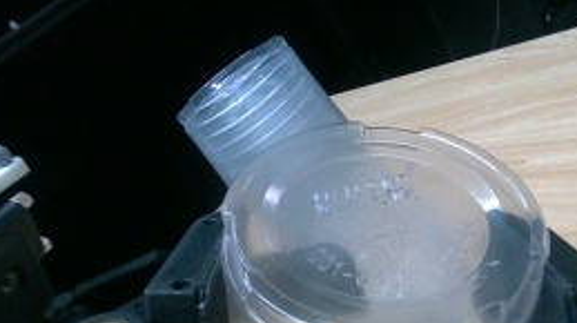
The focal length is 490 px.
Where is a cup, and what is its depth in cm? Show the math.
Pixel: (386, 241)
Edges: (230, 307), (533, 307)
Span in the image = 533 − 230 = 303 px
True span ≈ 4.6 cm
Distance = focal length × true span / span in the image = 490 × 4.6 / 303 = 7.4 cm
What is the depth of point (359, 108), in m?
0.61
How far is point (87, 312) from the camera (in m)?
0.17
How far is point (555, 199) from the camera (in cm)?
30.0
